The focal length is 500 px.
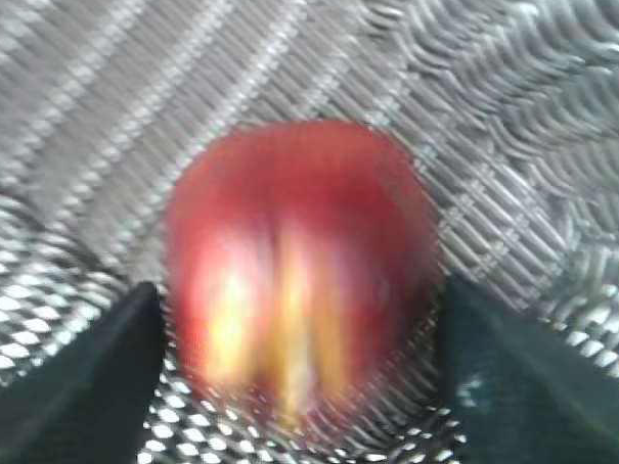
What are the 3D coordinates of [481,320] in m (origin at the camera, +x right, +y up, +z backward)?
(0.033, -0.017, -0.097)

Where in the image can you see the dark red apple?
(302,277)

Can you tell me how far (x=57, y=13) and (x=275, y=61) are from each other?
70mm

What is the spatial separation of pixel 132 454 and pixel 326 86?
4.59 inches

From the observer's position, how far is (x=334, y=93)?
0.531ft

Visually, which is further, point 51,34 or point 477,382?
point 51,34

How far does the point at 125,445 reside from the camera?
98 millimetres

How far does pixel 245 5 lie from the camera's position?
15.8 centimetres

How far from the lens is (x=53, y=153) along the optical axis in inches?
6.47

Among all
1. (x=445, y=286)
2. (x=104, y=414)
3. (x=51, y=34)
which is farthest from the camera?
(x=51, y=34)

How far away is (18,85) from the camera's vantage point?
0.16 metres

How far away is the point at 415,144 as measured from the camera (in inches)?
6.46

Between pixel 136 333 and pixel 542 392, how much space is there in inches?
2.90

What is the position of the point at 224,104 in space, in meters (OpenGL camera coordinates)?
(-0.028, 0.041, -0.162)

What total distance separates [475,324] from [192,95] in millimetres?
113

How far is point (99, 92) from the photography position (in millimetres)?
162

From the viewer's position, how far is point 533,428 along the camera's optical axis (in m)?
0.08

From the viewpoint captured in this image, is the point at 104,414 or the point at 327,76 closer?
the point at 104,414
